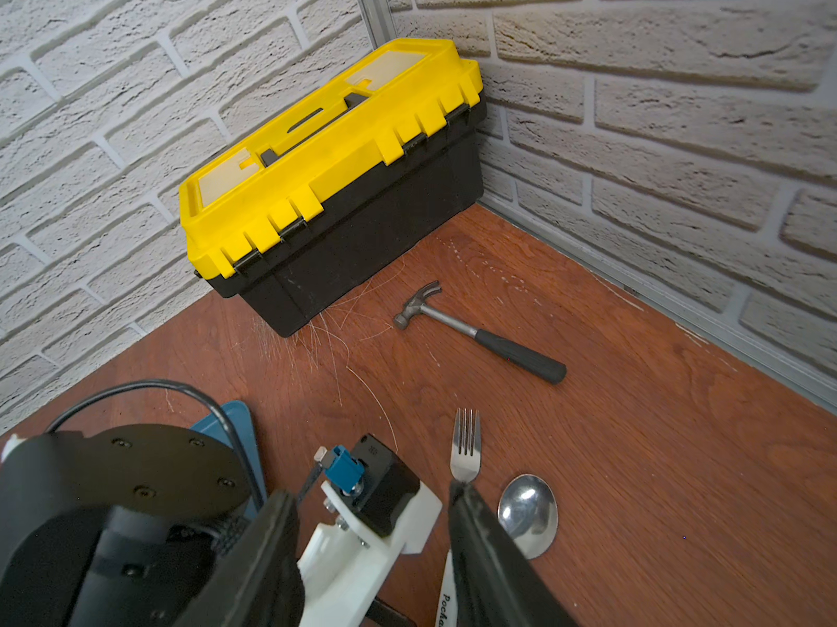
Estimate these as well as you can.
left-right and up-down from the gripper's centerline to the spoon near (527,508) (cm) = 10.5 right, 14.2 down
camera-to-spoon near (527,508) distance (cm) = 24.9
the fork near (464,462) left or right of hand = right
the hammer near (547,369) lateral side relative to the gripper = right
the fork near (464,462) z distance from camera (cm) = 28.1
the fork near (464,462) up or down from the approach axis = down
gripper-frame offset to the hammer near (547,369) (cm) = 14.0 right, 8.5 down, 17.9 forward
